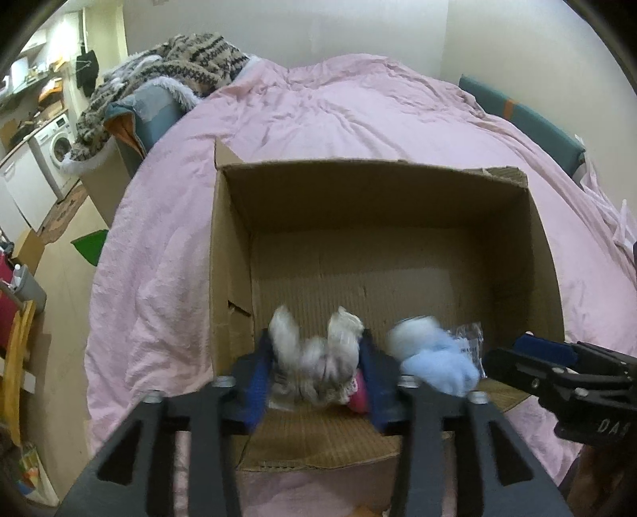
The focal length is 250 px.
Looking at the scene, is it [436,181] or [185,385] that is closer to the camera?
[436,181]

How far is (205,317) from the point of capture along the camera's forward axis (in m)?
0.235

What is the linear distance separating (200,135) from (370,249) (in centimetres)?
39.9

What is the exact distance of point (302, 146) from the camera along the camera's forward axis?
470 millimetres

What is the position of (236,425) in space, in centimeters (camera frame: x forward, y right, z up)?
(6.5, -2.5, -5.0)

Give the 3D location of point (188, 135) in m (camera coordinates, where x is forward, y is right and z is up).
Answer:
(0.375, -0.246, 0.262)

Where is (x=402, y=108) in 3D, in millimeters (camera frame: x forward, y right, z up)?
(798, 353, 663)

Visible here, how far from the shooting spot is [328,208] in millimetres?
203

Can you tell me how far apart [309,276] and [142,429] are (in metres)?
0.193

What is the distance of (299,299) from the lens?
0.224 m

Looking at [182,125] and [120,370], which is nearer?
[120,370]

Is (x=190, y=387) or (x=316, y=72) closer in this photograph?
(x=190, y=387)

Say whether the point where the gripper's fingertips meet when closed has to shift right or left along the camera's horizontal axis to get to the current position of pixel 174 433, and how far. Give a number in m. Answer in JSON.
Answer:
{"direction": "left", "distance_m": 0.049}

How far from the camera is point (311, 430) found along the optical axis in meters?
0.151

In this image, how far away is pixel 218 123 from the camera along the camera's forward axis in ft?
1.482

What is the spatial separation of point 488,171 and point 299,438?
338mm

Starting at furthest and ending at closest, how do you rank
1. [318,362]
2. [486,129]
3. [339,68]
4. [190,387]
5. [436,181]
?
[339,68], [486,129], [190,387], [436,181], [318,362]

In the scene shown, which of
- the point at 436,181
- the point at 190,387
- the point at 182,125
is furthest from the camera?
the point at 182,125

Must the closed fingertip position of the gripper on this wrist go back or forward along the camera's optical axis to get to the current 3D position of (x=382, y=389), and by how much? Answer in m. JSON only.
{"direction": "back", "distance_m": 0.056}

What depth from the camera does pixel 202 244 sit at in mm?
285

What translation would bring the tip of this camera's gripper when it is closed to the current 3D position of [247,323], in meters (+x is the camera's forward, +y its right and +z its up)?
(0.059, -0.055, -0.008)

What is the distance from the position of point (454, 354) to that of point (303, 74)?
56.20 inches

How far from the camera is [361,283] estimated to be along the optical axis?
0.761 feet

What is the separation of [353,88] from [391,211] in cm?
108.3

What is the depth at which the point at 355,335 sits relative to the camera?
112 millimetres

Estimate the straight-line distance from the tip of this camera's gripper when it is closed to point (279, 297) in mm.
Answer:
99

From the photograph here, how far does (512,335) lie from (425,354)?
0.513ft
